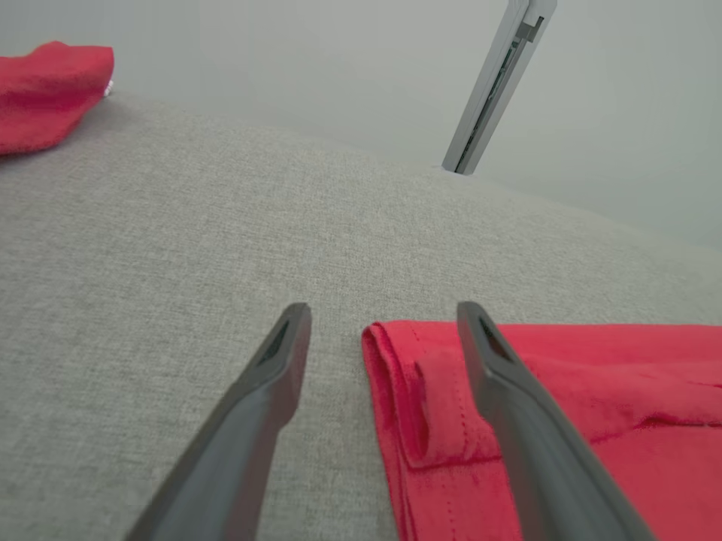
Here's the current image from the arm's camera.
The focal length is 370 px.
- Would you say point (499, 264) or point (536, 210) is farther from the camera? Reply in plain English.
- Point (536, 210), I'd say.
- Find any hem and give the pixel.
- (407, 391)
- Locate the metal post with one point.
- (493, 83)
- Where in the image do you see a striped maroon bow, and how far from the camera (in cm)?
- This image doesn't seem to have a striped maroon bow in it.
